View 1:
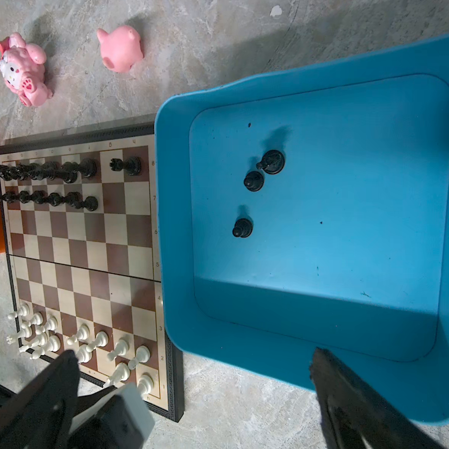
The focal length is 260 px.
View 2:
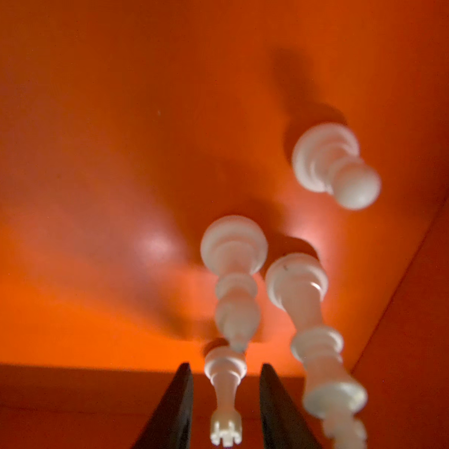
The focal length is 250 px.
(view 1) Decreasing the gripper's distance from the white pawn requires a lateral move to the left.
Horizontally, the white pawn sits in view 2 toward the right.
